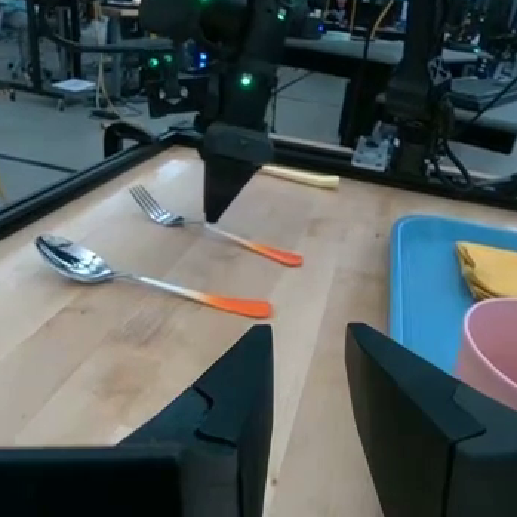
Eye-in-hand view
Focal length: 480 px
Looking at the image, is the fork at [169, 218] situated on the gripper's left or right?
left
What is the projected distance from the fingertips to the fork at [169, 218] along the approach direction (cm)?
40.1
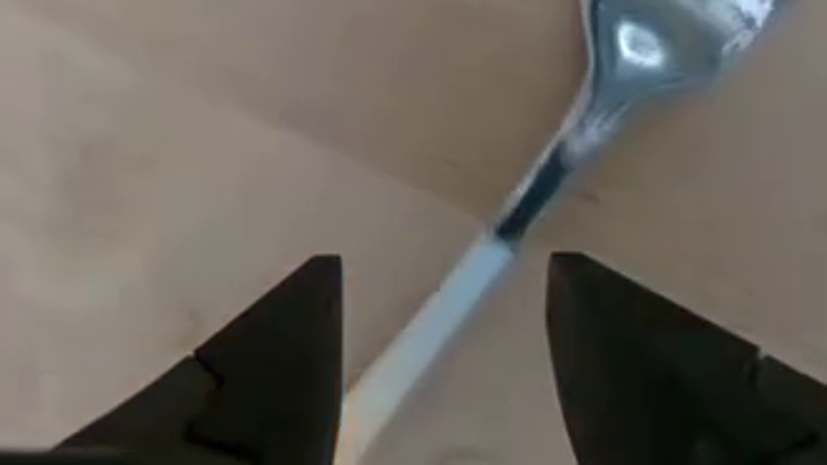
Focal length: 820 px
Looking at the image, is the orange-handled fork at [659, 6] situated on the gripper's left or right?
right
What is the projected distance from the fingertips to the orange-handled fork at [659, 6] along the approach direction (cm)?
1.9
